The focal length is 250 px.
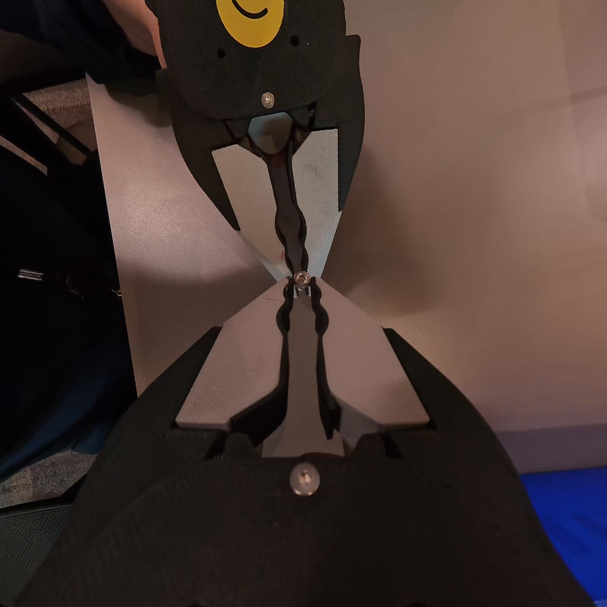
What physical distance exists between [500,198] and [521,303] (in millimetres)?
92

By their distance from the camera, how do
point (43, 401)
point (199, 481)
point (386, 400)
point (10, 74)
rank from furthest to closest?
point (10, 74)
point (43, 401)
point (386, 400)
point (199, 481)

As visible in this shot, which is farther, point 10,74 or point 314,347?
point 10,74

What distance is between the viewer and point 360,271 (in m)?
0.21

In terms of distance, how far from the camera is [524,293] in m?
0.22

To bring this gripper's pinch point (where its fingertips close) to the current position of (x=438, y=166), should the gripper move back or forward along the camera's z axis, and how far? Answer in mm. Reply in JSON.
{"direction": "forward", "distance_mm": 68}

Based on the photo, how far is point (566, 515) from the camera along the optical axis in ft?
0.53

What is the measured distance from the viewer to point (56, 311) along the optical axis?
0.24m

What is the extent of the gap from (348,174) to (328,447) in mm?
201

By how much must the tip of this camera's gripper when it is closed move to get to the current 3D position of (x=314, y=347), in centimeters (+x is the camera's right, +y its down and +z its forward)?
(1.0, 5.1, 5.9)

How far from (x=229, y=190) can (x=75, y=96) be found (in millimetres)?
1361

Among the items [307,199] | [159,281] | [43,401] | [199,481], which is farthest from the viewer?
[43,401]

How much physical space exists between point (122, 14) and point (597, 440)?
46.5cm

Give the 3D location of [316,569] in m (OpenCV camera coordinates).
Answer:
(0.002, 0.041, 0.039)

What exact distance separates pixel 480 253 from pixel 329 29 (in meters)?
0.20

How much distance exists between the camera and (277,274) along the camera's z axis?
16.9 cm

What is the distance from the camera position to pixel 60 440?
30.0cm

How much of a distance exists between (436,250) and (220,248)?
183 mm

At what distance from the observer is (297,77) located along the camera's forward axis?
4.37 inches

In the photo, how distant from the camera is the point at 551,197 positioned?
0.731ft

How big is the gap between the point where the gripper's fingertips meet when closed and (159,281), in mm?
131

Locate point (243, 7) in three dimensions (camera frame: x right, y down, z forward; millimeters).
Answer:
(-23, -114, 98)

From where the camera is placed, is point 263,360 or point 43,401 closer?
point 263,360

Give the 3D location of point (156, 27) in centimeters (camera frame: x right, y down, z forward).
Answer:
(-8.1, -15.2, 14.0)

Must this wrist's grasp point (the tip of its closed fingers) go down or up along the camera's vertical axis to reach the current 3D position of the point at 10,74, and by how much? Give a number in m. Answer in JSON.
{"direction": "up", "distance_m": 0.229}

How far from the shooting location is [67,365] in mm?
252

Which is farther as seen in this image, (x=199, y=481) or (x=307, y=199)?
(x=307, y=199)
